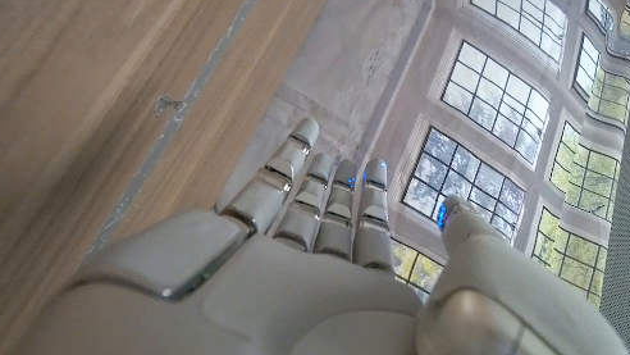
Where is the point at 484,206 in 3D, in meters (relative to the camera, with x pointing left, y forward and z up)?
(-0.361, 0.558, -0.058)

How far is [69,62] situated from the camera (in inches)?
5.79

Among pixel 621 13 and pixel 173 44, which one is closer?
pixel 173 44

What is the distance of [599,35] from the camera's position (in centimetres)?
72.4

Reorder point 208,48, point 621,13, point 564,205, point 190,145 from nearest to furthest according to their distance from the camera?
point 208,48
point 190,145
point 564,205
point 621,13

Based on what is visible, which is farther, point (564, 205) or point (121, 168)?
point (564, 205)

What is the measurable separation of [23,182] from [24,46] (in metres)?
0.060

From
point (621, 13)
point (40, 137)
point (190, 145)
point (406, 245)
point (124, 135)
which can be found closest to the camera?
point (40, 137)

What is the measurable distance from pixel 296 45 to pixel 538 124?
0.583 metres

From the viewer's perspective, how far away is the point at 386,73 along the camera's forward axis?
585mm

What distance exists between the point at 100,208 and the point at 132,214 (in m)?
0.047

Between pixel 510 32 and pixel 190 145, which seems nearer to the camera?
pixel 190 145

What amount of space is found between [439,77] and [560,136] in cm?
35.3

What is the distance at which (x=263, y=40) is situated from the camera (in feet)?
1.212

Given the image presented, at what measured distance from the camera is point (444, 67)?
23.80 inches

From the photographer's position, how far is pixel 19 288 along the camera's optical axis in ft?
0.600

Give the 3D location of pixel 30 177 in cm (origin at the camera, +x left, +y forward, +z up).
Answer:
(13.3, 15.6, 0.0)

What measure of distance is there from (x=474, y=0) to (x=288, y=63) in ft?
1.619

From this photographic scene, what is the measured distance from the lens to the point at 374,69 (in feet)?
1.919

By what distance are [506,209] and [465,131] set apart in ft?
0.597

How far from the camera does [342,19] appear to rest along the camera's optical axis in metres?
0.605

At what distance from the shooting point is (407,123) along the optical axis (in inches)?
22.21

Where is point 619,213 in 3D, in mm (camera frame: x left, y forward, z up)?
(-1461, 1171, -158)
